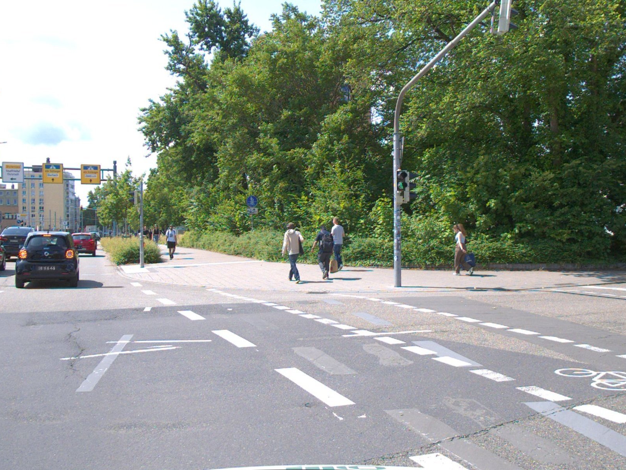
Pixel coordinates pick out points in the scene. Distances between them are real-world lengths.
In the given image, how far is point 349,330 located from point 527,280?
11.3 metres

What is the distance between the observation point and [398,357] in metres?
7.51

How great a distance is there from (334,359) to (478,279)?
515 inches

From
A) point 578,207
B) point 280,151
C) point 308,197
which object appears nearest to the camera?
point 578,207

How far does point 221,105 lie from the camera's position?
33.7 meters

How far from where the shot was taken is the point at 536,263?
22619 mm

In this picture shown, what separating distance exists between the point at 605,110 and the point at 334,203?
35.2 feet

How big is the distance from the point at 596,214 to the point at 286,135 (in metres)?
15.8

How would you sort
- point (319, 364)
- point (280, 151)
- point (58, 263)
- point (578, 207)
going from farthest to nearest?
point (280, 151) → point (578, 207) → point (58, 263) → point (319, 364)

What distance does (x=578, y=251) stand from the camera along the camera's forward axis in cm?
2276

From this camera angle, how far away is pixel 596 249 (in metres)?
22.9

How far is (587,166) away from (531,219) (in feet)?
8.78

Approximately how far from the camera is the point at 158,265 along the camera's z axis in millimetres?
28223

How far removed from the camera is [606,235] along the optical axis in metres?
23.2

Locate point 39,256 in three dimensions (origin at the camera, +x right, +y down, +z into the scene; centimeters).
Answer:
(-751, 56, 1721)

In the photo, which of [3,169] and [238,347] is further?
[3,169]

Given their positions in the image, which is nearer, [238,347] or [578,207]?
[238,347]

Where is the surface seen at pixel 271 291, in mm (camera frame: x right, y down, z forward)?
(-1121, 1447, 16959)

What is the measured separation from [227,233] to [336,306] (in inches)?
1148

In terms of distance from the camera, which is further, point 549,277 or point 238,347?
point 549,277

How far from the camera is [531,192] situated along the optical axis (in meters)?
23.1

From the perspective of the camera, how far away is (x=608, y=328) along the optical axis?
32.1 feet

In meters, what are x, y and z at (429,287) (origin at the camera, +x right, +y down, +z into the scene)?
(3.25, 1.39, 17.64)
